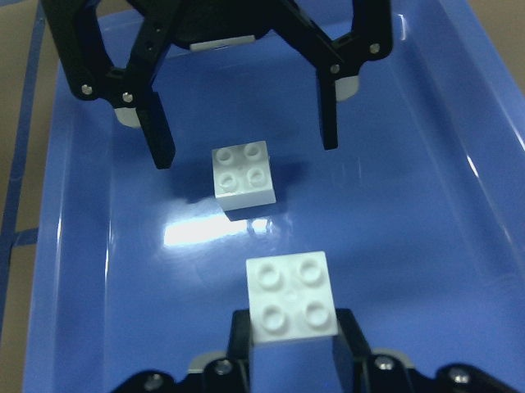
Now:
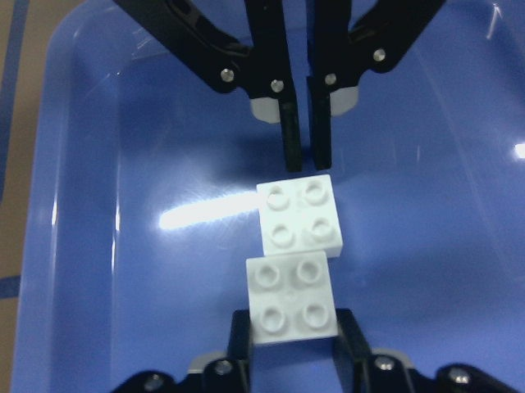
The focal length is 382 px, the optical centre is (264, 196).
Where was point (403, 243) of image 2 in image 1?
[331, 193]
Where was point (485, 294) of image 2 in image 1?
[391, 227]
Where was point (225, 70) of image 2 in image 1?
moved
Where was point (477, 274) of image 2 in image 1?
[386, 213]
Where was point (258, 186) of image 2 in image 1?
moved
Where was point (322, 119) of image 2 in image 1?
moved
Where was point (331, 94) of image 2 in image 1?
moved
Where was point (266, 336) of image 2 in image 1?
moved
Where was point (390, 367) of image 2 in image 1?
on the gripper
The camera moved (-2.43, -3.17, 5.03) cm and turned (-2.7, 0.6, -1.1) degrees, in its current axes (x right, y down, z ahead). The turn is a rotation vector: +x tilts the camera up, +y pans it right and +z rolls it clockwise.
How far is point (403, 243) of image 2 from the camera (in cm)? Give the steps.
Same point in image 1: (331, 193)
Lens distortion: small
Without the rotation = (331, 193) rotated by (2.7, -0.6, 1.1) degrees = (327, 176)
Parallax in x = 327 - 403 = -76 px
Pixels from centre = 327 - 264 = 63 px
Depth = (focal length · move right - pixels from centre · move ahead) / parallax = (382 · (-2.43) - 63 · 5.03) / (-76) = (-928.26 - 316.89) / (-76) = -1245.15 / (-76) = 16.4 cm
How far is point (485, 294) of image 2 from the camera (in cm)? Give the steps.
Same point in image 1: (391, 227)
Lens distortion: small
Without the rotation = (391, 227) rotated by (2.7, -0.6, 1.1) degrees = (386, 211)
Parallax in x = 386 - 485 = -99 px
Pixels from centre = 386 - 264 = 122 px
Depth = (focal length · move right - pixels from centre · move ahead) / parallax = (382 · (-2.43) - 122 · 5.03) / (-99) = (-928.26 - 613.66) / (-99) = -1541.92 / (-99) = 15.6 cm
